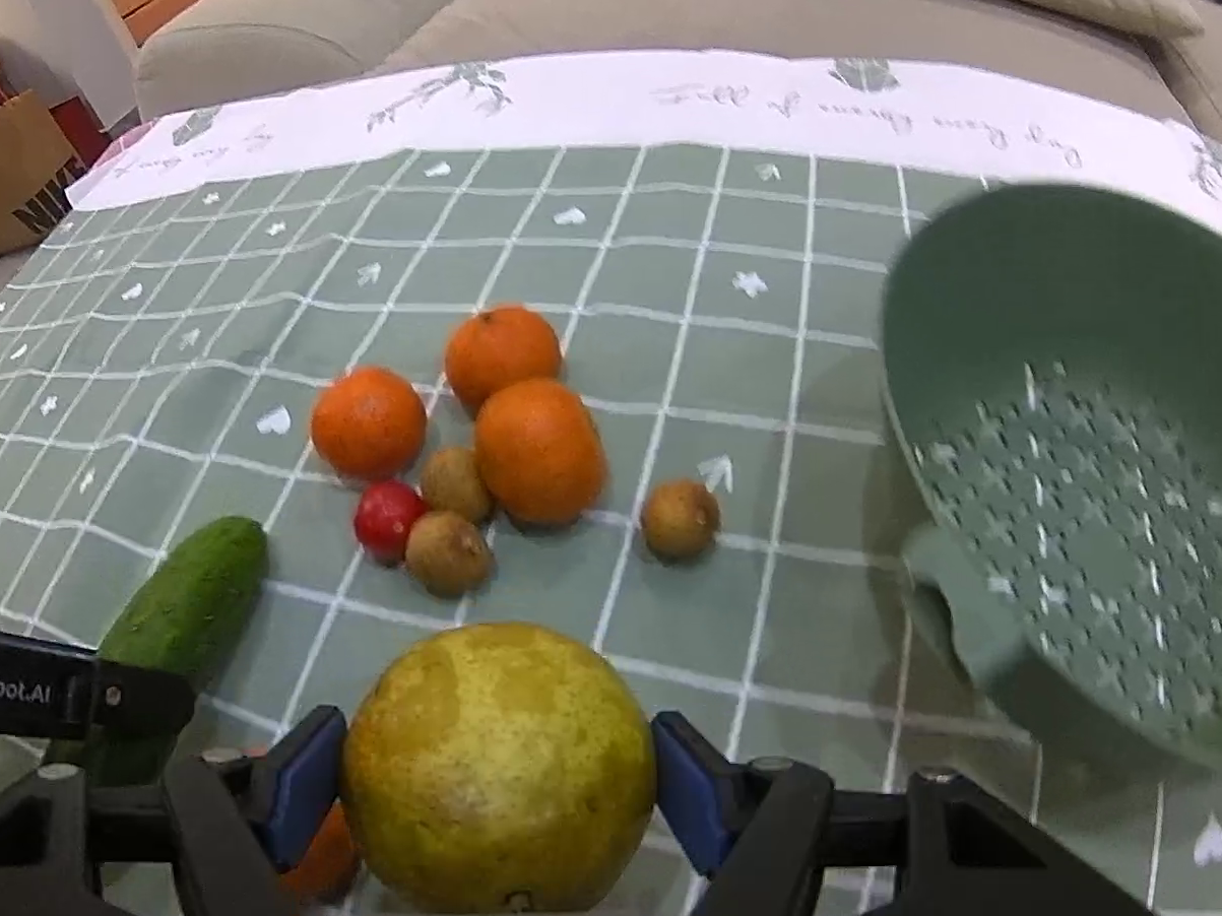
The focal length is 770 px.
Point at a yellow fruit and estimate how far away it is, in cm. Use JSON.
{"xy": [497, 760], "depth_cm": 11.0}
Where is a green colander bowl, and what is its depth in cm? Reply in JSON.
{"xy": [1106, 384], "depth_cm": 21.6}
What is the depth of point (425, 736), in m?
0.11
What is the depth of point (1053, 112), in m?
0.33
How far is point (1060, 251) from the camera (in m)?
0.19
